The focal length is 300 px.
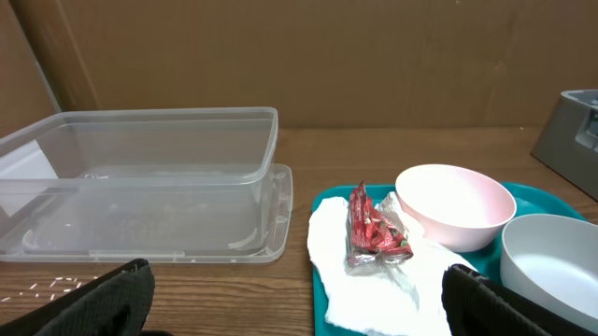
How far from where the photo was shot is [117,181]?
10.77 inches

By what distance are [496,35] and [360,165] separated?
13.02 inches

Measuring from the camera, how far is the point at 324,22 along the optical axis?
517 millimetres

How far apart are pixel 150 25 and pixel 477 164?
60.7cm

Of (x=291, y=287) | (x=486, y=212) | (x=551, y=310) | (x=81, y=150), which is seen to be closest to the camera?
(x=551, y=310)

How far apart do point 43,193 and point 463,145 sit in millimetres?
593

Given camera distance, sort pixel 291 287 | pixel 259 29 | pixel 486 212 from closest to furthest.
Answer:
pixel 291 287
pixel 486 212
pixel 259 29

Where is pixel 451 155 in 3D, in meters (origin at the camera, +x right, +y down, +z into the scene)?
(0.253, -0.023, 0.504)

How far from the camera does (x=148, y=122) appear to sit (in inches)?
16.74

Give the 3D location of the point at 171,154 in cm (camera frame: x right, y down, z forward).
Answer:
(-19.7, -2.3, 46.2)

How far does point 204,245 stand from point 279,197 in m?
0.122

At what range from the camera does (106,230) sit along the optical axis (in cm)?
31.4

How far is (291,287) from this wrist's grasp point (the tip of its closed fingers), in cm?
21.0

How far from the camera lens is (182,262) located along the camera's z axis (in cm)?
32.0

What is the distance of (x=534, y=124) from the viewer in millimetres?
598

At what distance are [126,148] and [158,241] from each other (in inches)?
8.20

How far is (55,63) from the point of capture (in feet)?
1.933

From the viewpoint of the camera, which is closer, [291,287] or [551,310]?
[551,310]

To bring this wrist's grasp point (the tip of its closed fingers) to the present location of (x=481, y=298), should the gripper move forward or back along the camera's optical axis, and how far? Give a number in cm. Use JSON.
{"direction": "back", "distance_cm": 1.9}

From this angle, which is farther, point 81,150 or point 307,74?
point 307,74

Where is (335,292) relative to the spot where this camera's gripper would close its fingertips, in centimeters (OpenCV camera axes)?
(3.2, 7.2, 16.5)

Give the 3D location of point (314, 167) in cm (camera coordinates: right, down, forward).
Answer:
(2.2, -0.3, 48.3)

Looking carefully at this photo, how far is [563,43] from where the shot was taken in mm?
519

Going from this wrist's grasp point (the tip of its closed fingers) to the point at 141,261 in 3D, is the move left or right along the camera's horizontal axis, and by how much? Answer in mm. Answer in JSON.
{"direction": "left", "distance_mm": 47}

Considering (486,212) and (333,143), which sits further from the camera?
(333,143)

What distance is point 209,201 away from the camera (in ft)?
0.937

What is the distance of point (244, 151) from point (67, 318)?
390mm
